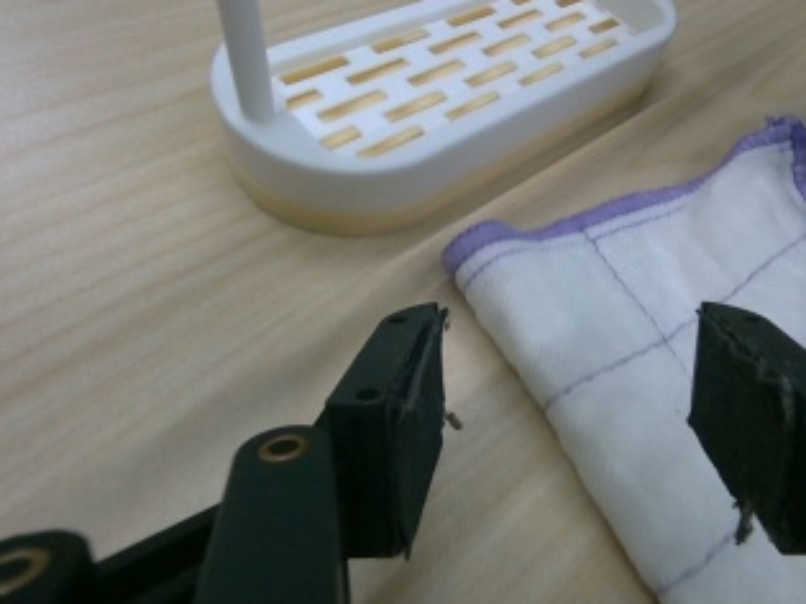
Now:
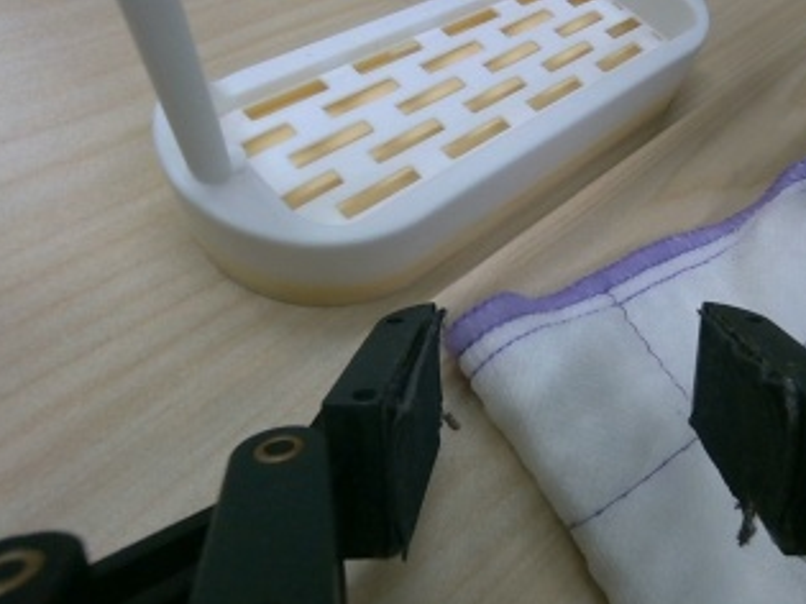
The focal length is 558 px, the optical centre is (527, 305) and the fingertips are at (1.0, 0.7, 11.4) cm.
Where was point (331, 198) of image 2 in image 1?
[352, 147]
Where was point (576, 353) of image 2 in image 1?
[555, 272]
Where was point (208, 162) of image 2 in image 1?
[258, 103]
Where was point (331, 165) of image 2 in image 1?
[351, 122]
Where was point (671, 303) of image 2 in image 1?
[637, 242]
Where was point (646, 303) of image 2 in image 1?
[614, 241]
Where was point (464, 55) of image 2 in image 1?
[465, 42]
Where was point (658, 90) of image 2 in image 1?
[631, 76]
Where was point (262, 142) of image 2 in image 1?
[294, 102]
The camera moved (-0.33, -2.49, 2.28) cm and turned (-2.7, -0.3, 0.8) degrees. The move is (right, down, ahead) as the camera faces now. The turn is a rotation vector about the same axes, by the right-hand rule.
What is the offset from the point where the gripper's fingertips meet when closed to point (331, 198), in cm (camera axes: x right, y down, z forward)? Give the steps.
In image 1: (352, 147)
Lens distortion: small
Corrected for the turn = (352, 147) rotated by (2.7, 0.3, -0.8) degrees = (350, 121)
Disparity in y = 121 − 198 = -77 px
Pixels from centre = 121 − 305 = -184 px
Depth = (focal length × move down − pixels from centre × move ahead) / disparity = (558 × (-2.49) − (-184) × 2.28) / (-77) = (-1389.42 − (-419.52)) / (-77) = -969.9 / (-77) = 12.6 cm
Right of the camera = (x − centre x) × depth / focal length = (331 − 527) × 12.6 / 558 = -4.4 cm
Down from the camera = (y − centre y) × depth / focal length = (198 − 305) × 12.6 / 558 = -2.4 cm
Offset = (right, down, depth) − fingertips = (-4.4, -2.4, 12.6) − (1.0, 0.7, 11.4) = (-5.4, -3.1, 1.2) cm
Is that point where the fingertips would close? no
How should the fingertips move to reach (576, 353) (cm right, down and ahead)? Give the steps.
In image 1: (555, 272)
Lens distortion: small
Corrected for the turn = (555, 272) rotated by (2.7, 0.3, -0.8) degrees = (557, 245)
Disparity in y = 245 − 353 = -108 px
Pixels from centre = 245 − 305 = -60 px
Depth = (focal length × move down − pixels from centre × move ahead) / disparity = (558 × (-2.49) − (-60) × 2.28) / (-108) = (-1389.42 − (-136.8)) / (-108) = -1252.62 / (-108) = 11.6 cm
Right of the camera = (x − centre x) × depth / focal length = (576 − 527) × 11.6 / 558 = 1.0 cm
Down from the camera = (y − centre y) × depth / focal length = (353 − 305) × 11.6 / 558 = 1.0 cm
Offset = (right, down, depth) − fingertips = (1.0, 1.0, 11.6) − (1.0, 0.7, 11.4) = (0.0, 0.3, 0.2) cm
Is that point where the fingertips would close? yes
